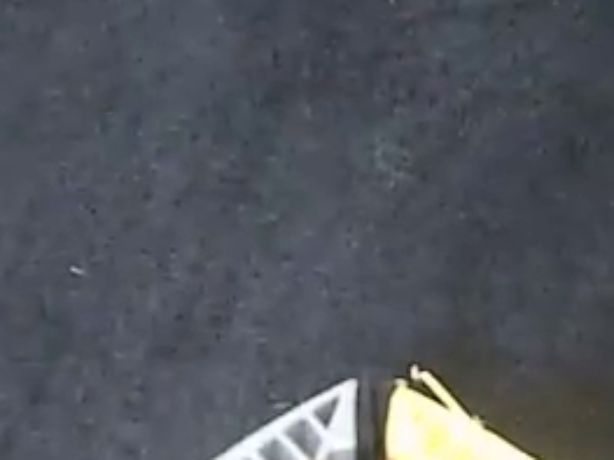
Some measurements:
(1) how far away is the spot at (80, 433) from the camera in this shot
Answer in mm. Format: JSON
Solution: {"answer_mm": 147}
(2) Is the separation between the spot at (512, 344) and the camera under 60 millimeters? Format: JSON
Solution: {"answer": false}
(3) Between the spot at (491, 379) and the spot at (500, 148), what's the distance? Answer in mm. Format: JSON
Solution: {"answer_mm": 31}
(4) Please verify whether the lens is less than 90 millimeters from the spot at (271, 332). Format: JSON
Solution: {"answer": false}
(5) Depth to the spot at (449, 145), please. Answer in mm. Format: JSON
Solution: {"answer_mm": 140}
